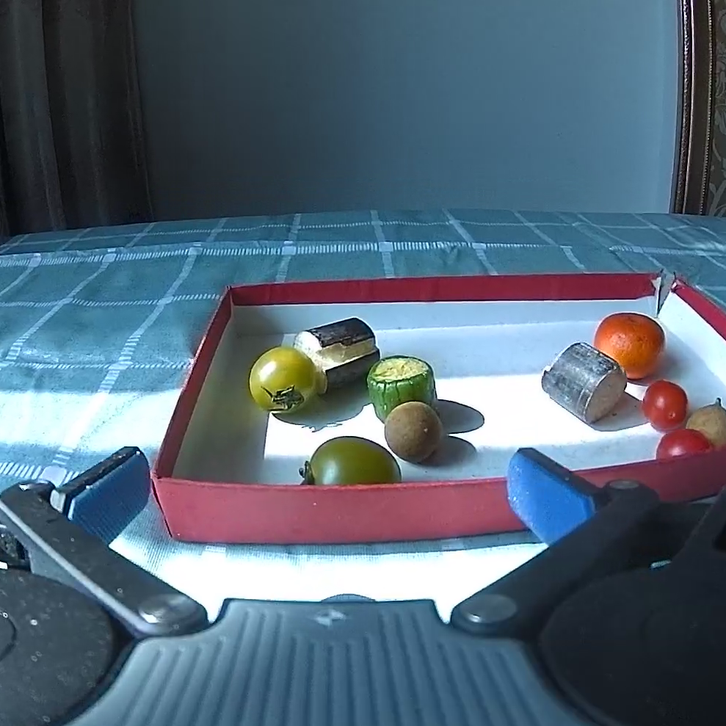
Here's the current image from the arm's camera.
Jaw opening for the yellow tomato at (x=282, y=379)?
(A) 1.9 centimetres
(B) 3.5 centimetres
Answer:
B
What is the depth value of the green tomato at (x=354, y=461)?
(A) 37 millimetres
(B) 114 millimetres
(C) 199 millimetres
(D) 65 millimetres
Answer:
C
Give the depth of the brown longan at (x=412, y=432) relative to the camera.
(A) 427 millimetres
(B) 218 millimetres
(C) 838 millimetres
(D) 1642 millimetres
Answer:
B
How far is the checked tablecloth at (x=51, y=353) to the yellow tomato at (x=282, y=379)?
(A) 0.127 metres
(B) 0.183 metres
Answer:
B
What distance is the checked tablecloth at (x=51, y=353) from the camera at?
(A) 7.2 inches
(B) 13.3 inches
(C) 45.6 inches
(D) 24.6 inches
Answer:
B
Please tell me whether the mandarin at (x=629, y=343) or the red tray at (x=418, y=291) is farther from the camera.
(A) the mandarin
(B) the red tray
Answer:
B
